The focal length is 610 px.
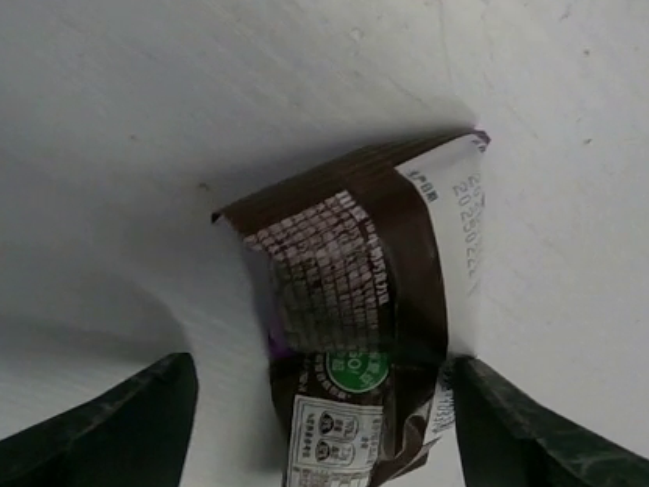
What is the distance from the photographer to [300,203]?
4.56 inches

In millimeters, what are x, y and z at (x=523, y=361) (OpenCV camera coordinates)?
(61, 36, 185)

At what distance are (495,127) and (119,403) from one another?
96 mm

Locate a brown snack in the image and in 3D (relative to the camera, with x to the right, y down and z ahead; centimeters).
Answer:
[364, 327], at (0.8, 1.7, 12.5)

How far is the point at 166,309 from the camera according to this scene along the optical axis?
0.14 metres

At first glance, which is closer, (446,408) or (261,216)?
(261,216)

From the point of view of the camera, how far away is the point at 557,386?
196 mm

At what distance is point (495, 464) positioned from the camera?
103 millimetres

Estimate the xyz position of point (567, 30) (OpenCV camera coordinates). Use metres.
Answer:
(0.050, -0.044, 0.129)

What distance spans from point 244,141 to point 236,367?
62 millimetres

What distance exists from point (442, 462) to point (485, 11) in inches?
5.73

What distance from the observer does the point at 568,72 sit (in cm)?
13.4

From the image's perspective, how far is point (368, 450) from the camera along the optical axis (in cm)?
14.9

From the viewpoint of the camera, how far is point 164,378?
12.5 cm

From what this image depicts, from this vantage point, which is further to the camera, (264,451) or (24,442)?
(264,451)

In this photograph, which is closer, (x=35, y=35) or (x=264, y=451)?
(x=35, y=35)

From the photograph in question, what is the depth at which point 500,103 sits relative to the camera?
134 millimetres

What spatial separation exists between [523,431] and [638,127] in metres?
0.09
